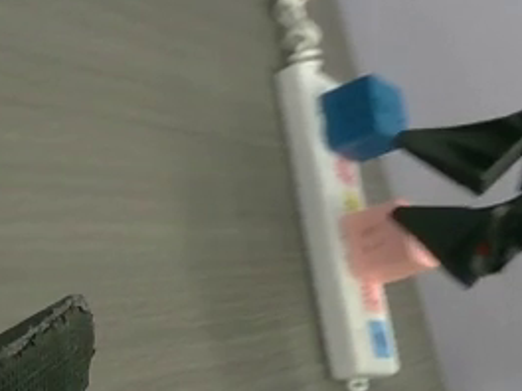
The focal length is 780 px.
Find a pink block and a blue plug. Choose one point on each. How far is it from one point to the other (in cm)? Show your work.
Pink block: at (388, 239), depth ≈ 68.7 cm
Blue plug: at (362, 115), depth ≈ 71.6 cm
Difference across the image ≈ 11.6 cm
Depth difference = 71.6 - 68.7 = 2.9 cm
Total distance = √(difference across the image² + depth difference²) = √(11.6² + 2.9²) = 12.0 cm
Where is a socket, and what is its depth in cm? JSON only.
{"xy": [350, 318], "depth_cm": 66.3}
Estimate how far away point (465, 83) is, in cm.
94.3
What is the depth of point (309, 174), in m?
0.702
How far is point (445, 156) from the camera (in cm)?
53.0
